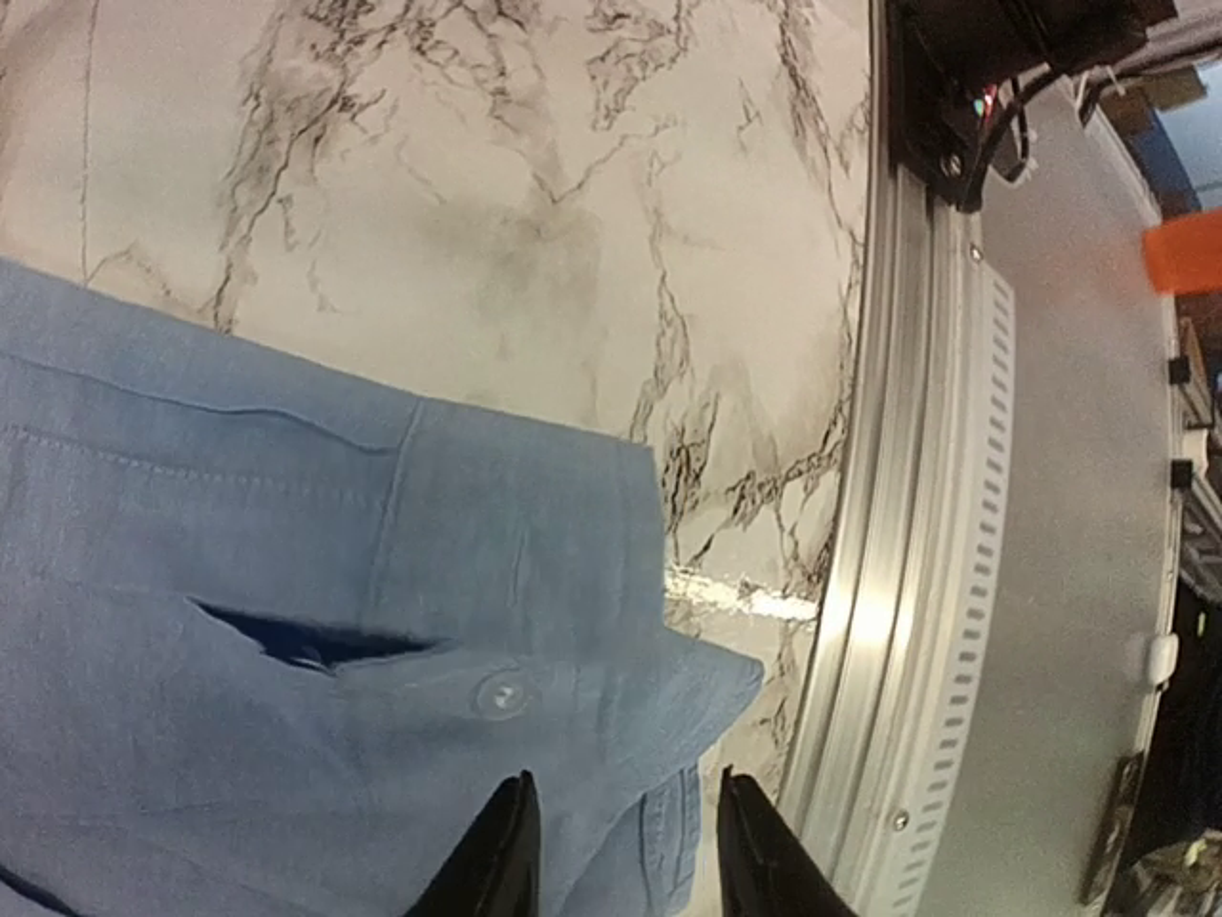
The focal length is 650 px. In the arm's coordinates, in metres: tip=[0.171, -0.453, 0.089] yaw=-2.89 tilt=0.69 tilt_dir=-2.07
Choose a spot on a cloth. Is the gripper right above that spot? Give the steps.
Cloth: at (316, 602)
Spot straight below the gripper: (506, 706)
Offset right in the picture: about -0.044 m
Offset up in the picture: about 0.027 m
Picture right, in the arm's axes = (cos(yaw), sin(yaw)) = (cos(-2.89), sin(-2.89)) = (-0.969, -0.249)
Picture up, in the arm's axes = (-sin(yaw), cos(yaw)) = (0.249, -0.969)
Move = offset right * picture right + offset up * picture up = -0.044 * (-0.969, -0.249) + 0.027 * (0.249, -0.969) = (0.049, -0.015) m
Goal = tip + move = (0.171, -0.453) + (0.049, -0.015) = (0.220, -0.468) m
Distance to move = sqrt(0.049^2 + (-0.015)^2) = 0.051 m
Lined up (within 0.02 m)? 0.051 >= 0.02, so no
